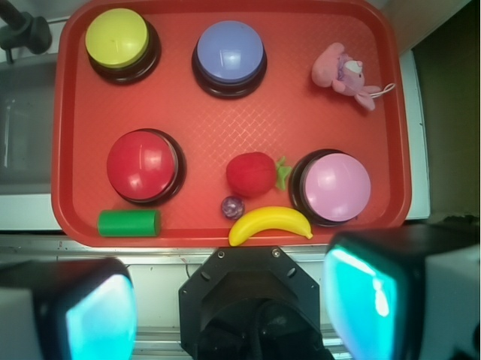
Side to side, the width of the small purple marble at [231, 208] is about 24 mm.
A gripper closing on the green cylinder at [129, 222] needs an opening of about 27 mm.
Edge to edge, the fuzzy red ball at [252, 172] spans 50 mm.
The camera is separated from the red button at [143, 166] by 241 mm.
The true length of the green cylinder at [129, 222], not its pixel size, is 63 mm.
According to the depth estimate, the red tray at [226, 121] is 284 mm from the camera.
